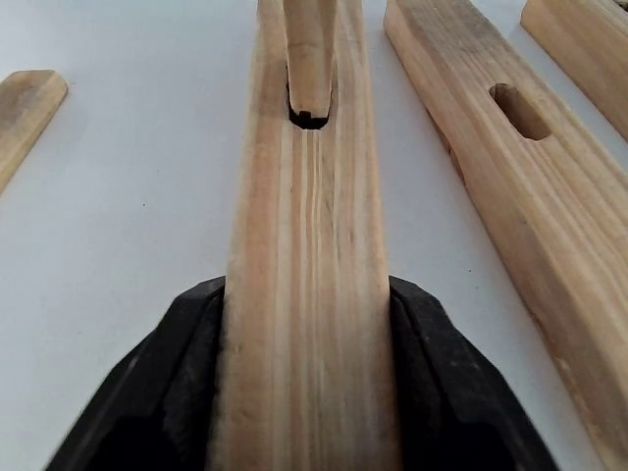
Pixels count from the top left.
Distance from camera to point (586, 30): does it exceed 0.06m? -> yep
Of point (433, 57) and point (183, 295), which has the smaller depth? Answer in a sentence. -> It's point (183, 295).
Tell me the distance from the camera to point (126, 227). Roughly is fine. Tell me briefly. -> Depth: 0.11m.
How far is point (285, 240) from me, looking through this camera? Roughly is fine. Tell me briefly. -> Estimated at 0.08m.
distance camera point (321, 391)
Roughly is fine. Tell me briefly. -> Approximately 0.07m.
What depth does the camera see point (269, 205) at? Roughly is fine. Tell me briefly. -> Roughly 0.09m.
